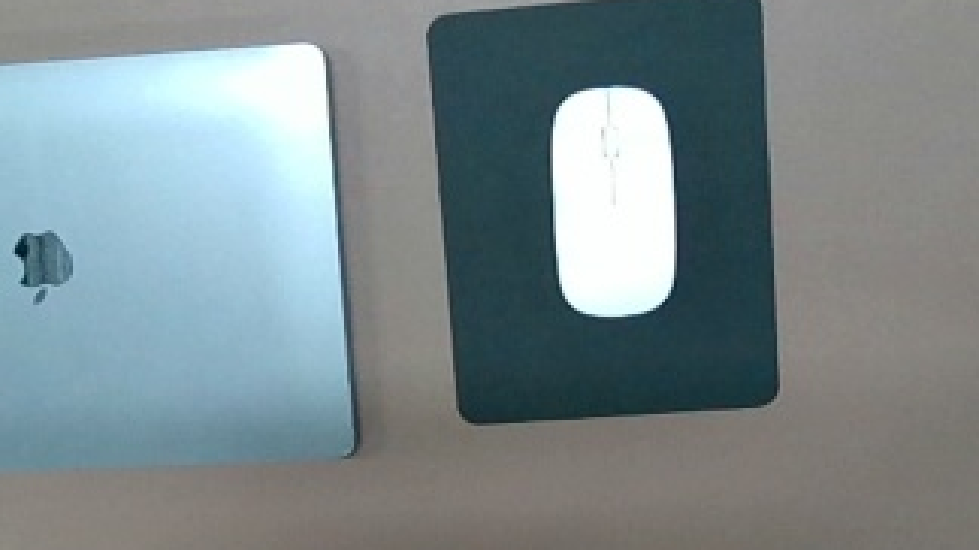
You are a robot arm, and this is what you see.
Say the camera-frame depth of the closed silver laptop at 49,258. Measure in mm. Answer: That's 600 mm.
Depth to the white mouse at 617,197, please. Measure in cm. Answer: It's about 58.2 cm away.
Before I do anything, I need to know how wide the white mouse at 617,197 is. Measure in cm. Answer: I'd estimate 6.0 cm.
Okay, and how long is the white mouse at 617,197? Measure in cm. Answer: I'd put the white mouse at 617,197 at 11.2 cm.
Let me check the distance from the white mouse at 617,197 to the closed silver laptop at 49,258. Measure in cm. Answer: Roughly 29.1 cm in a straight line.
